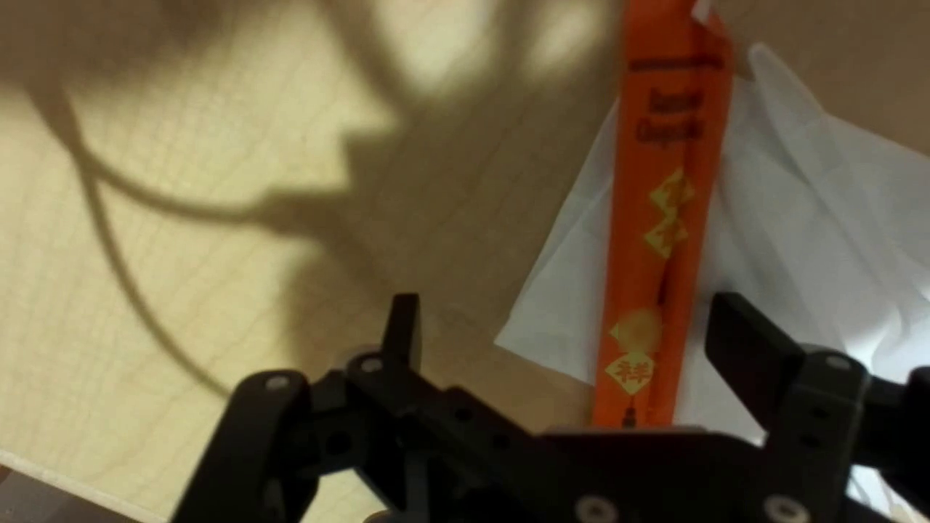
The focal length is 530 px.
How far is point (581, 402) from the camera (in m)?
0.190
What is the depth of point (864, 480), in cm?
18.0
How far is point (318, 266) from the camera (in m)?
0.169
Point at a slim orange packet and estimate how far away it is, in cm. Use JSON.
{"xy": [676, 86], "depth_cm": 12.8}
